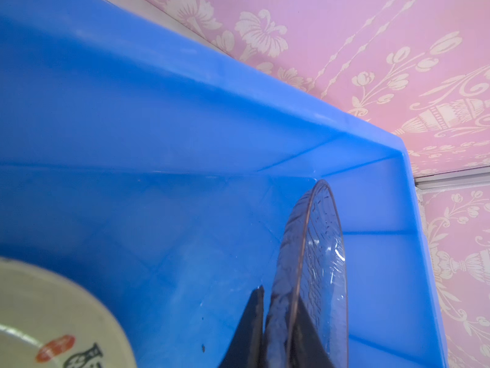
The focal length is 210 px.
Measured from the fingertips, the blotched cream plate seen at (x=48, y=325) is 9.2 centimetres away.
